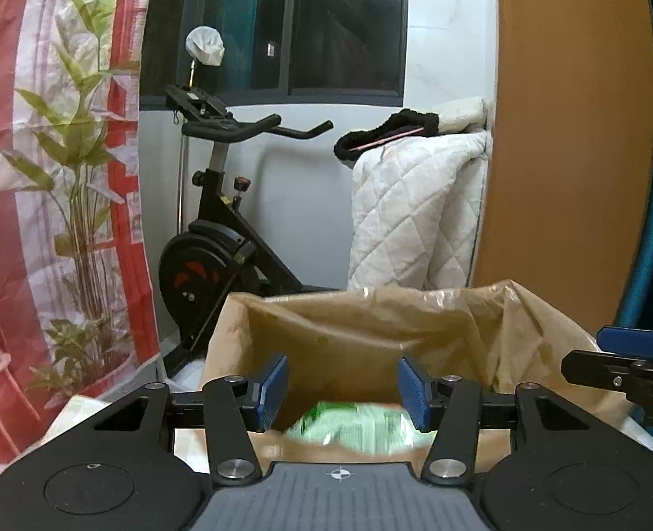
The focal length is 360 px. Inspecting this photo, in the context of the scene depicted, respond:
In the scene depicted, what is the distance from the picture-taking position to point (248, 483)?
0.186ft

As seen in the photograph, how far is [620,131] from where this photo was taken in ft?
1.409

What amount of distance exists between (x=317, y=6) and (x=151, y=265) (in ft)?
4.223

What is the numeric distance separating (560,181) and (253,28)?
1492mm

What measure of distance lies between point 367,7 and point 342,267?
1.060 meters

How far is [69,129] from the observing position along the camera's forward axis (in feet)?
2.127

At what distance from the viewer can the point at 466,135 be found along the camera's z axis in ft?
2.509

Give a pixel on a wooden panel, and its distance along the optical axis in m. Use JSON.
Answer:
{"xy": [566, 145], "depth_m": 0.481}

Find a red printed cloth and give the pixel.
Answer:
[36,192]

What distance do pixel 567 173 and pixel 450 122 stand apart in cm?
35.4

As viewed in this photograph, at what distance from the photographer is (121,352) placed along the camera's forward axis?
91.9 cm

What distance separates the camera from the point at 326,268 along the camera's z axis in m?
1.379

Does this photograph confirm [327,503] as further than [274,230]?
No

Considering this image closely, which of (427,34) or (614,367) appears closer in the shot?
(614,367)

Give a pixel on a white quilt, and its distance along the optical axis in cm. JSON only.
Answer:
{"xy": [416, 211], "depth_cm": 73.1}

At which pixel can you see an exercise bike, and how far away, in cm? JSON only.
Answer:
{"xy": [224, 250], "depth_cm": 115.1}

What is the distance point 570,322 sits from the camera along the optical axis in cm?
27.0

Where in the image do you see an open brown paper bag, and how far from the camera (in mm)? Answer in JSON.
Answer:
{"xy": [349, 331], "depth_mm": 347}

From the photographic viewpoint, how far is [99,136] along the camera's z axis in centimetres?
73.8

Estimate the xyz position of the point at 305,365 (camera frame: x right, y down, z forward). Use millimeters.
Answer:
(-21, 98, 344)

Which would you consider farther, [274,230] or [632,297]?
[274,230]

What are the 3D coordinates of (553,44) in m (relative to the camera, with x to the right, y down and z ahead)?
(0.375, -0.381, 0.428)
